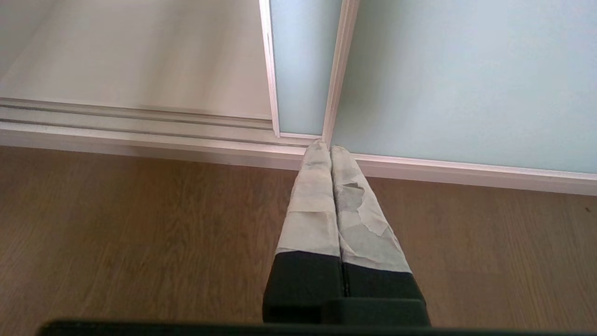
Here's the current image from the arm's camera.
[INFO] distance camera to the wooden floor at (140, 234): 28 inches
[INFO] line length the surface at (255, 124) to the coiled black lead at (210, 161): not found
